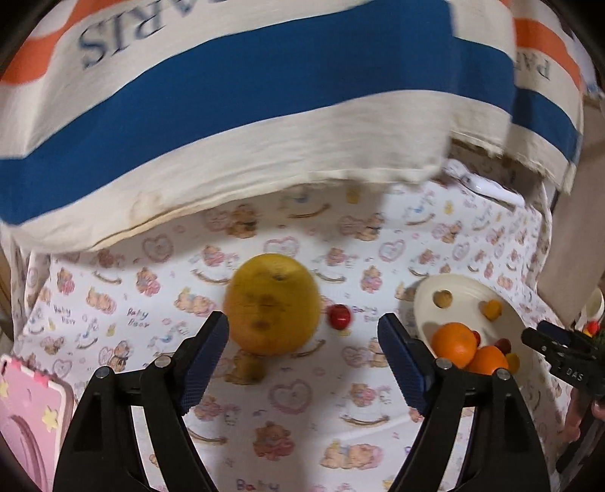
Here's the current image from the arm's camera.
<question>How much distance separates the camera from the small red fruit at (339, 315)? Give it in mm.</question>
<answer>Roughly 225 millimetres.</answer>
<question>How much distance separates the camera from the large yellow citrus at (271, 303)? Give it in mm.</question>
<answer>Roughly 163 millimetres.</answer>
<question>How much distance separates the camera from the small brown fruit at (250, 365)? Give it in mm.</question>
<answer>Roughly 168 millimetres.</answer>
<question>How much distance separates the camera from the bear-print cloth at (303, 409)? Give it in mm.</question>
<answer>Roughly 157 millimetres.</answer>
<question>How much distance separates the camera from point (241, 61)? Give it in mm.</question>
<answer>Roughly 98 millimetres.</answer>
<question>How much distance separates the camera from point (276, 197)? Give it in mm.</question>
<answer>Roughly 201 millimetres.</answer>
